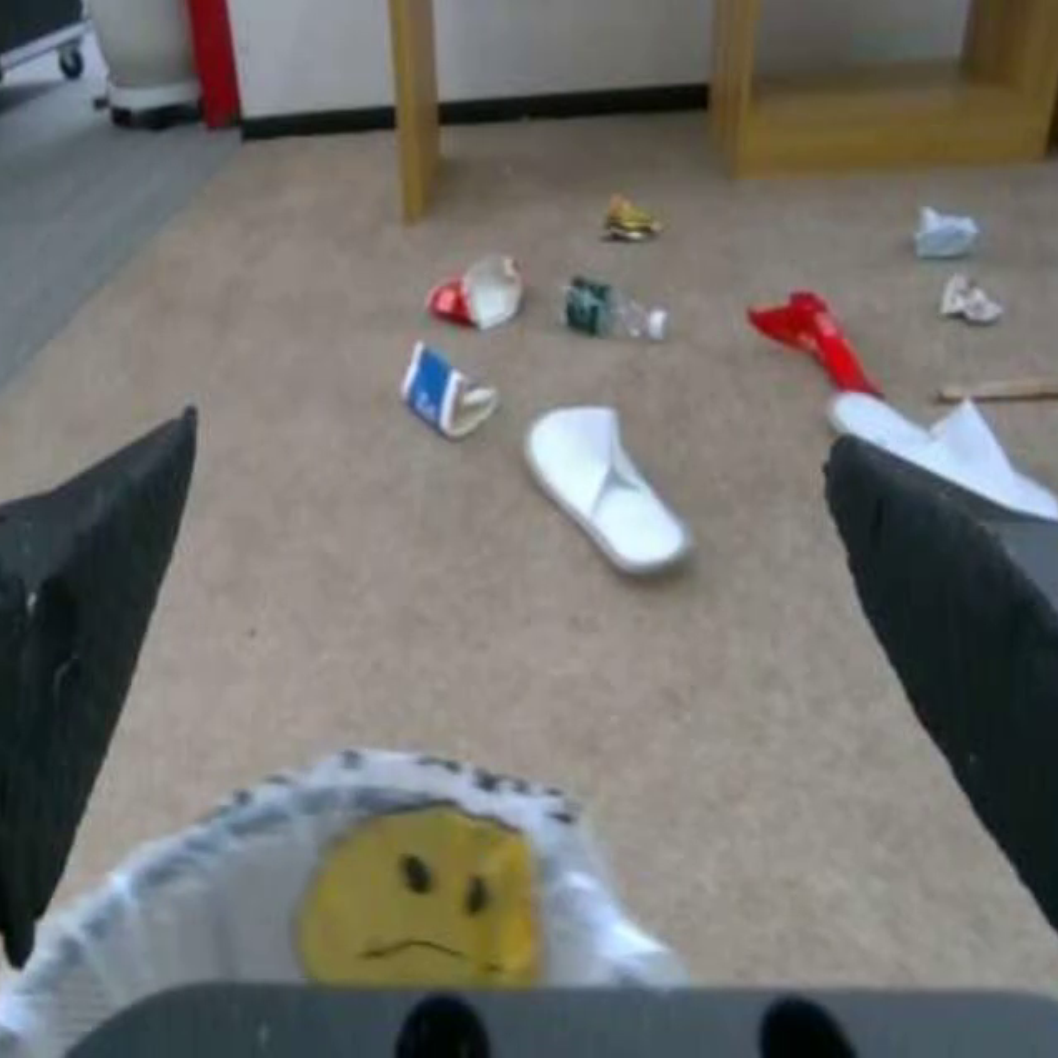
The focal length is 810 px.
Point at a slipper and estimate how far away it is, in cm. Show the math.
Position in the image: (581, 464)
Edge pixels: (569, 514), (638, 472)
Apparent size = sqrt((638 - 569)^2 + (514 - 472)^2) = 81 px
True size ≈ 8.8 cm
Distance from the camera = focal length * true size / apparent size = 810 * 8.8 / 81 = 88.0 cm
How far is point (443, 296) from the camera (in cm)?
125.4
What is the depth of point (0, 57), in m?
2.698
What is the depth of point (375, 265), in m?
1.446
